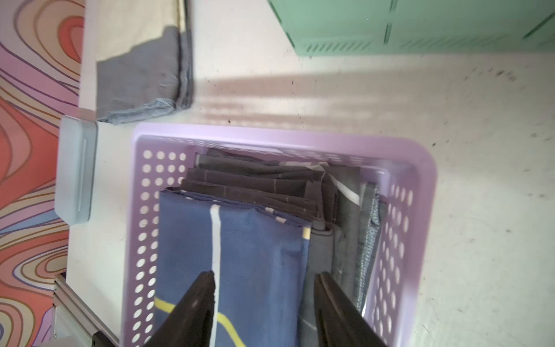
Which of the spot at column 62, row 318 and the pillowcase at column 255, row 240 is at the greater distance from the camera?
The spot at column 62, row 318 is further away.
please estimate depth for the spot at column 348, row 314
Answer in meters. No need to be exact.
Looks like 0.07 meters.
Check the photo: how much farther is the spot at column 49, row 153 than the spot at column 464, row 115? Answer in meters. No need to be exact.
Estimated 0.28 meters.
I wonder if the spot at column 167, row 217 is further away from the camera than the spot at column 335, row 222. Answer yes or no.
Yes.
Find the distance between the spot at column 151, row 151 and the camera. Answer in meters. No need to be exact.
0.20 meters or so.
